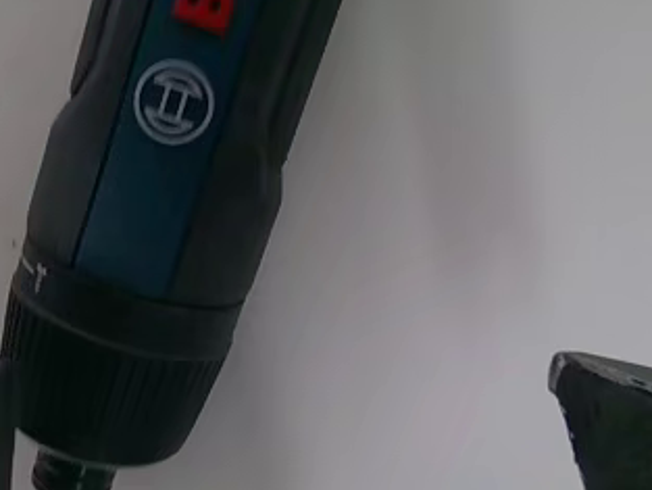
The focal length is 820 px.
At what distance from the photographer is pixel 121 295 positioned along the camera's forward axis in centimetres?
11.5

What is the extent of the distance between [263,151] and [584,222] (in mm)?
63

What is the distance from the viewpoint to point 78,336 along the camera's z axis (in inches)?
4.56

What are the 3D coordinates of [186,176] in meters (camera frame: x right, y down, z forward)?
(-0.019, -0.009, 0.113)

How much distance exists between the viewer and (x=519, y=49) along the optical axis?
0.144m

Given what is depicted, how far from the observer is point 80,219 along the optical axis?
4.50 inches

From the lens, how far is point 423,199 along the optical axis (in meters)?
0.147

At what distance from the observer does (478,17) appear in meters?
0.142

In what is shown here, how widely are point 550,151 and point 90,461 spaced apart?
0.301 feet

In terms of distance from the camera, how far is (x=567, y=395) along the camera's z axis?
0.104m

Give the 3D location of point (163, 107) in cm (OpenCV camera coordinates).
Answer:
(-2.2, -1.8, 11.1)

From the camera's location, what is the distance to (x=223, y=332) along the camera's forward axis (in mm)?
127

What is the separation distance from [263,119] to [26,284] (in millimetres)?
42

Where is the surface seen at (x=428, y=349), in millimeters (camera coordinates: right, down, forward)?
(18, 19, 152)

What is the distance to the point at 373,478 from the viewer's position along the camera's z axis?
15.8cm
